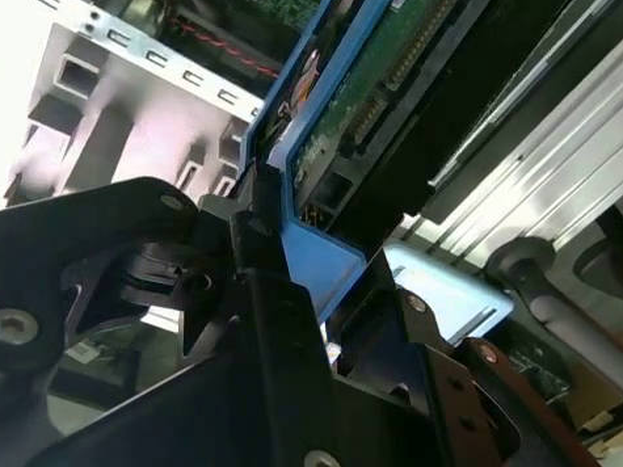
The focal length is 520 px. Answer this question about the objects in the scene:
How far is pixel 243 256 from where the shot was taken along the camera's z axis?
104 mm

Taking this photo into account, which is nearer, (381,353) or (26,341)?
(26,341)

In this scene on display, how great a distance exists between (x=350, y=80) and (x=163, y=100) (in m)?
0.37

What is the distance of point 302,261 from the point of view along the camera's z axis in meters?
0.13

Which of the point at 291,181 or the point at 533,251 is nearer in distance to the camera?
the point at 291,181

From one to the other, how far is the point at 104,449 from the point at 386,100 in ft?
0.31

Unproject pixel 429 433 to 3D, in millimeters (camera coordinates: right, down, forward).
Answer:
(20, 34, 89)

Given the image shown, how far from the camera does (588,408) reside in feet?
6.76

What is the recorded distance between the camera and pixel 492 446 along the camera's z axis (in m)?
0.09

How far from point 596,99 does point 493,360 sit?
49.4 centimetres

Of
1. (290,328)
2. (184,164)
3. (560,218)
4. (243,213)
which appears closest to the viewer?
(290,328)

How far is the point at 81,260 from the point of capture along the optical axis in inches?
3.35

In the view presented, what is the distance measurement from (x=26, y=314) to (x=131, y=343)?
6.371ft

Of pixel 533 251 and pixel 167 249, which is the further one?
pixel 533 251

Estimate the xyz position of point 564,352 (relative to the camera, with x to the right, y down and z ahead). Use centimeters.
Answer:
(100.9, 47.5, 212.7)

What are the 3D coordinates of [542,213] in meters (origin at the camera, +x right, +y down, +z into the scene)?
(0.262, -0.023, 0.609)

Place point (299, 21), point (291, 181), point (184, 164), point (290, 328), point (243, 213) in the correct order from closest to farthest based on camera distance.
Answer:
point (290, 328) → point (243, 213) → point (291, 181) → point (299, 21) → point (184, 164)

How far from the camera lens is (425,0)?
0.12m

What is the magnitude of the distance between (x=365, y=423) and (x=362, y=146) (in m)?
0.07

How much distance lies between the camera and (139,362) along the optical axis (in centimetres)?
191.2

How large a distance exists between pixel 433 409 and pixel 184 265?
5.7cm

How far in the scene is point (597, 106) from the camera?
1.748 feet

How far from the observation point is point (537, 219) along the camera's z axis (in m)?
0.62
